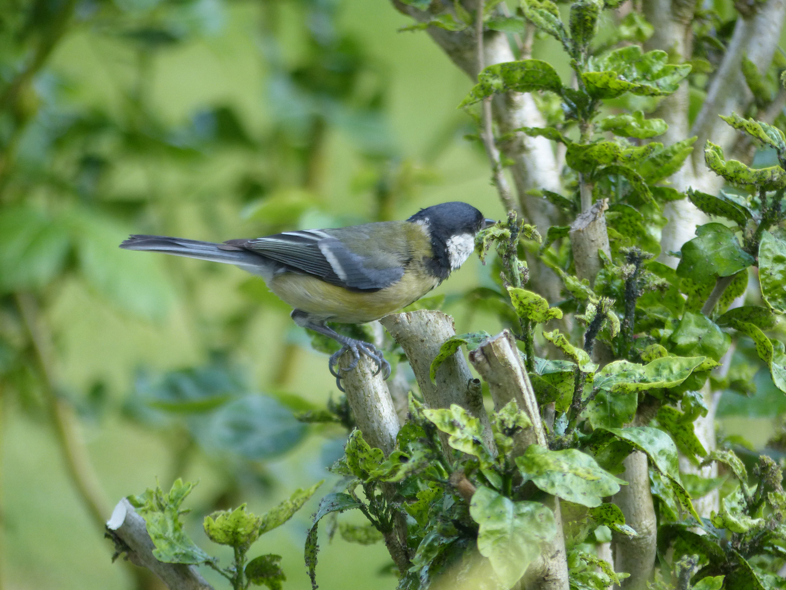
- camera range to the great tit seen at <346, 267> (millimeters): 366
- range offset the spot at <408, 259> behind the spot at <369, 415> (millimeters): 120
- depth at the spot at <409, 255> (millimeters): 370
